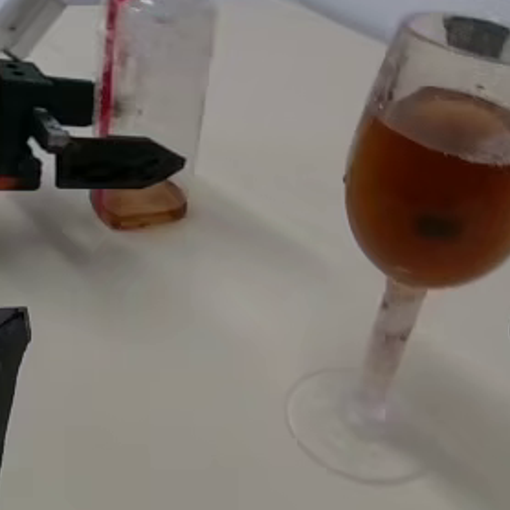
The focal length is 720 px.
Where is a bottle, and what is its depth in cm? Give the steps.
Pixel: (158, 19)
Edge pixels: (100, 83), (206, 90)
Size in the image = sqrt((206 - 100)^2 + (90 - 83)^2) = 106 px
True size: about 5.6 cm
Distance from the camera = focal length * true size / size in the image = 720 * 5.6 / 106 = 38.0 cm
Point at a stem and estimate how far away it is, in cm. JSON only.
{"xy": [402, 299], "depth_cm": 26.8}
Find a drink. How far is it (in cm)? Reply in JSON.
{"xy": [448, 197], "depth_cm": 22.0}
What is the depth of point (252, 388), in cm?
32.3
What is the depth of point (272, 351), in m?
0.35
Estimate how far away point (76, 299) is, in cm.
35.9
